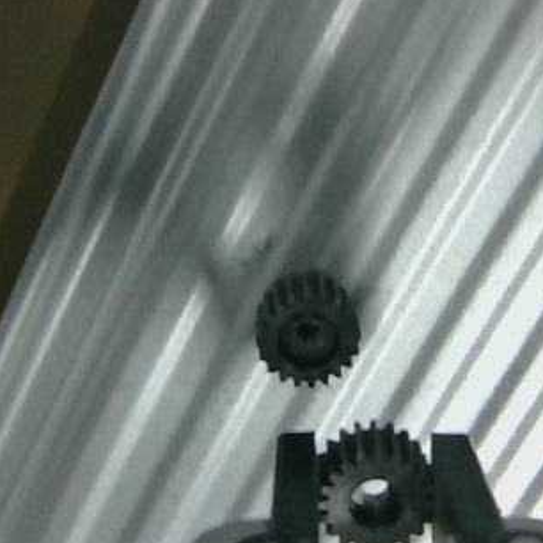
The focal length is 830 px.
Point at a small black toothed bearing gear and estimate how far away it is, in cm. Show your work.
Location: (306, 323)
Opposite edges: (292, 273), (319, 380)
Size in pixels = √((319 − 292)² + (380 − 273)²) = 110 px
True size ≈ 2.2 cm
Depth = focal length × true size / size in pixels = 830 × 2.2 / 110 = 16.6 cm
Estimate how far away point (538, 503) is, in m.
0.194
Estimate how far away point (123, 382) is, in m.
0.181
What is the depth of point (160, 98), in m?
0.164
